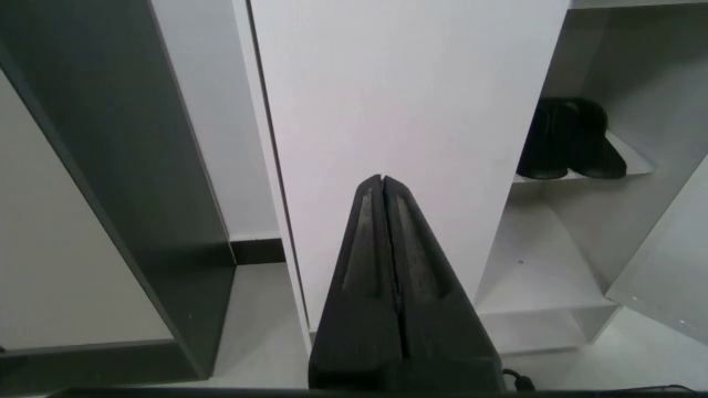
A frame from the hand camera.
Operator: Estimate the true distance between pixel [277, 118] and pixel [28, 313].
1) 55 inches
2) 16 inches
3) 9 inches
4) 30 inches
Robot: 2
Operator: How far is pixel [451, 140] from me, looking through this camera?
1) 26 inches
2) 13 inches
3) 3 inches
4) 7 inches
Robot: 2
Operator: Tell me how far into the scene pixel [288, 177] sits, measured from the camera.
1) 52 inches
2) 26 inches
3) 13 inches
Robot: 3
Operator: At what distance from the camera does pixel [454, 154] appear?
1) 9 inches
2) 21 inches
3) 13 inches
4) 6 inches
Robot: 3
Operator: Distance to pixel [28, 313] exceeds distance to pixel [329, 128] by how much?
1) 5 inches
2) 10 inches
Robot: 1
